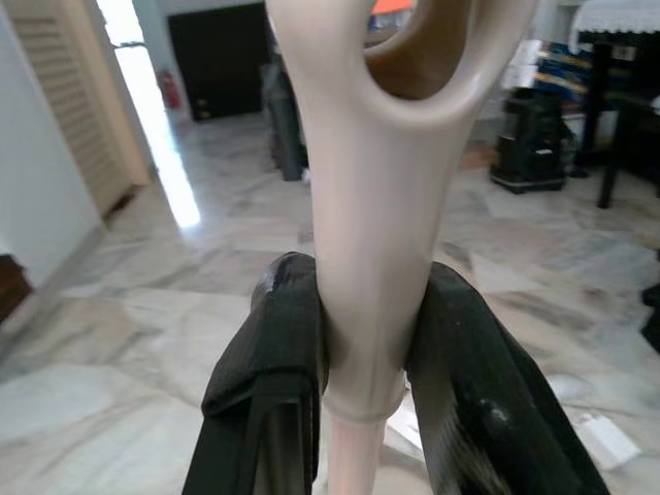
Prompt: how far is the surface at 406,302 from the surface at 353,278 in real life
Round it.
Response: approximately 1 cm

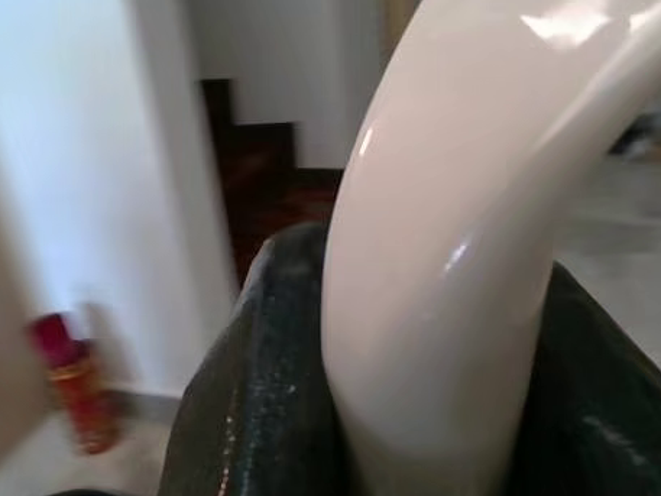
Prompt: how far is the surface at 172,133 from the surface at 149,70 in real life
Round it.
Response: approximately 11 cm

